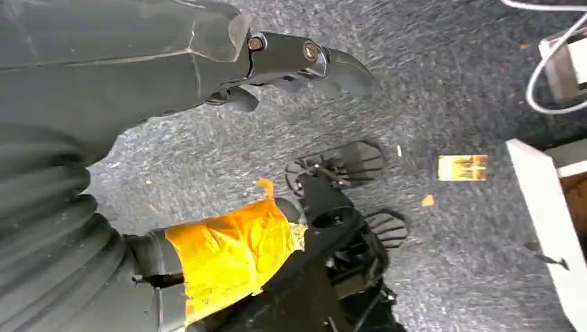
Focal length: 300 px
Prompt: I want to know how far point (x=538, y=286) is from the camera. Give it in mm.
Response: 622 mm

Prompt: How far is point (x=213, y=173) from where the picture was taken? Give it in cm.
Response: 83.3 cm

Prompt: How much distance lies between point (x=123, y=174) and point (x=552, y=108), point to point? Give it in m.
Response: 1.121 m

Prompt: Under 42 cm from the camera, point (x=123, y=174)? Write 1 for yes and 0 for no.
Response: 0

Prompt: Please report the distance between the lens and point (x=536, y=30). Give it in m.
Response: 0.499 m

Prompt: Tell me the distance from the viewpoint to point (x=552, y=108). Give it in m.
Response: 0.519 m

